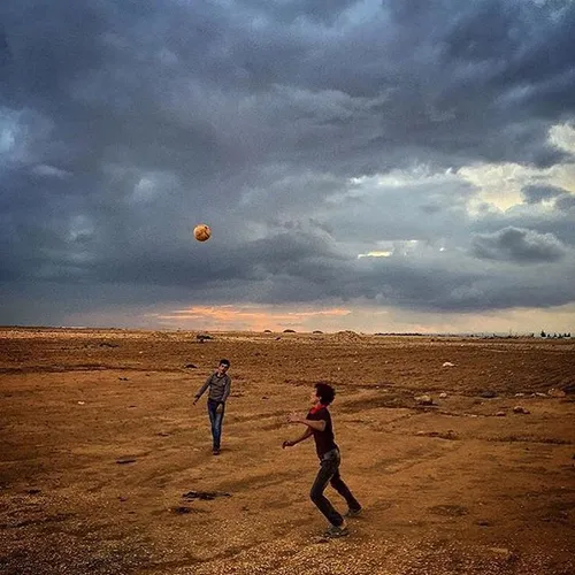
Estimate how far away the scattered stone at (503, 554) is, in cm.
683.2
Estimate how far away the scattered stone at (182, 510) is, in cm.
847.7
